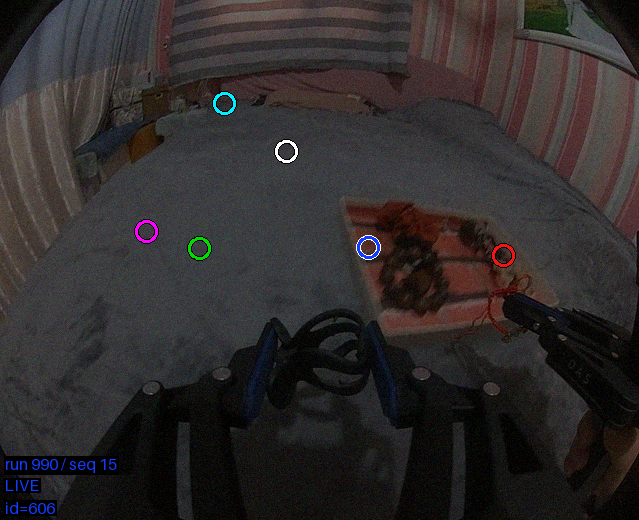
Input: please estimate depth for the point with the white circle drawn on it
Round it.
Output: It's about 61 centimeters away.
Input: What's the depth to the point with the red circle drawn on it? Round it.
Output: That's 38 centimeters.
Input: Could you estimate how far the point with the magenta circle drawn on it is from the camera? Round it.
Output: Depth: 31 centimeters.
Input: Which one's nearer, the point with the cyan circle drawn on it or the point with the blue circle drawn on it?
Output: The point with the blue circle drawn on it is closest.
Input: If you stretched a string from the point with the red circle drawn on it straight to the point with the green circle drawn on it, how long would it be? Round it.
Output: Best guess: 52 centimeters.
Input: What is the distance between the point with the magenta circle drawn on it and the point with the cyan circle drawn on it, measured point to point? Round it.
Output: ~138 centimeters
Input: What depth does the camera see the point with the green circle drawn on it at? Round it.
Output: Roughly 30 centimeters from the viewpoint.
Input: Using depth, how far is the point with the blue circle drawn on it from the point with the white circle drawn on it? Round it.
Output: Somewhere around 42 centimeters.
